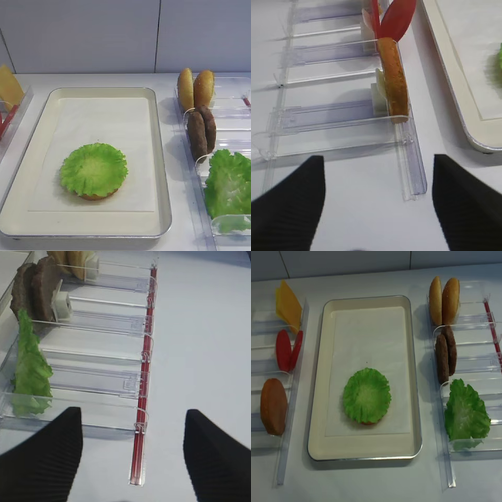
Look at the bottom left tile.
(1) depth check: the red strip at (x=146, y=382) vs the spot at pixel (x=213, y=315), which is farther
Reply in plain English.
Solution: The more distant is the spot at pixel (x=213, y=315).
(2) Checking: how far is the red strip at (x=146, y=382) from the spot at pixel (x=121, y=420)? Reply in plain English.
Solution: About 64 mm.
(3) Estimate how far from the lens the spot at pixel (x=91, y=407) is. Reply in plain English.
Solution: Looks like 317 mm.
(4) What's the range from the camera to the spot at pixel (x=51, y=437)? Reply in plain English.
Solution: I'd say 90 mm.
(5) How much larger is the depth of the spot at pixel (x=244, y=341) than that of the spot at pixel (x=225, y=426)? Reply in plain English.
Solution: By about 82 mm.
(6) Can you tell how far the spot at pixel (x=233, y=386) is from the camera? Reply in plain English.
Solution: 341 mm or so.
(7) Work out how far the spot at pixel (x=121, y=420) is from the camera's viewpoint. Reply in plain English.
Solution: Maybe 308 mm.
